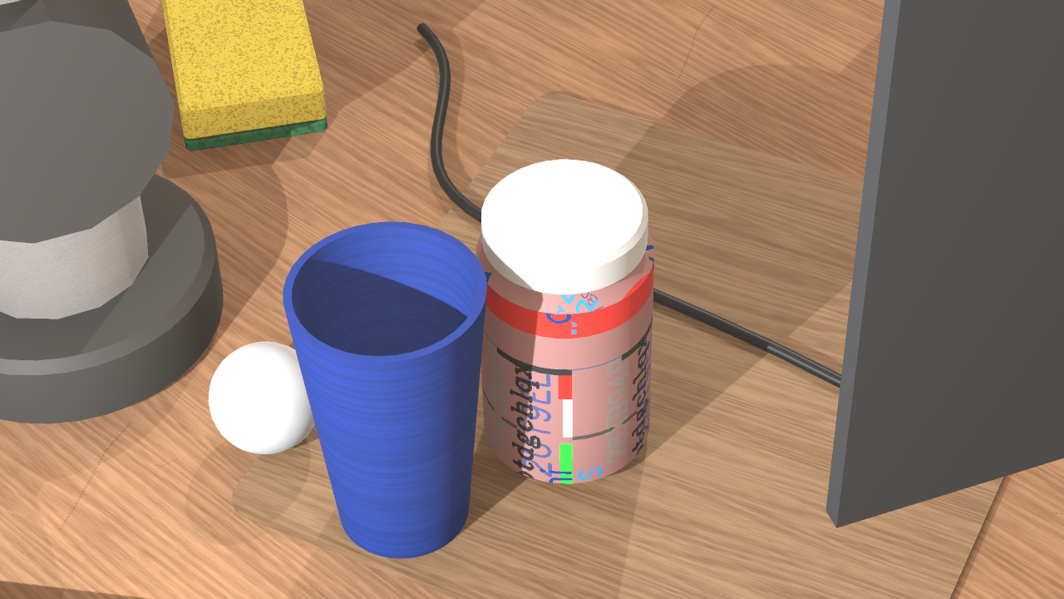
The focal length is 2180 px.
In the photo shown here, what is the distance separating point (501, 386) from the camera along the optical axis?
794mm

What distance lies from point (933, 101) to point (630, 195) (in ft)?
0.614

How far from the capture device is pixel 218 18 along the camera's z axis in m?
1.001

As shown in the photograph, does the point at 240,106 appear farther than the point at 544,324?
Yes

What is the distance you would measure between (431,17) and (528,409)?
0.308 meters

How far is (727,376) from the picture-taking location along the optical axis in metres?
0.862

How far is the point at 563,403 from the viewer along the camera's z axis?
78.5cm

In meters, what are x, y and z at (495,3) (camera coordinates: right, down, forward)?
(-0.018, -0.142, 1.048)

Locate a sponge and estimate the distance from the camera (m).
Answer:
[243,71], 0.972 m

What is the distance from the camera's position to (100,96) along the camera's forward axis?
2.511ft

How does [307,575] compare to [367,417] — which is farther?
[307,575]

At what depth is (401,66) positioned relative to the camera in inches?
39.92

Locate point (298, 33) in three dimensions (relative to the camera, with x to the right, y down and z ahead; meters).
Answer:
(-0.106, -0.121, 0.991)

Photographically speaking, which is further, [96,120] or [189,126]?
[189,126]

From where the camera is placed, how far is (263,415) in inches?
31.79

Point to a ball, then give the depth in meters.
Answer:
(261, 398), 0.807 meters

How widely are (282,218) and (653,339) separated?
0.176 m

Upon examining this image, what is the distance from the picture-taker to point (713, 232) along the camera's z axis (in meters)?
0.923

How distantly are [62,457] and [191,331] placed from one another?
0.230 feet
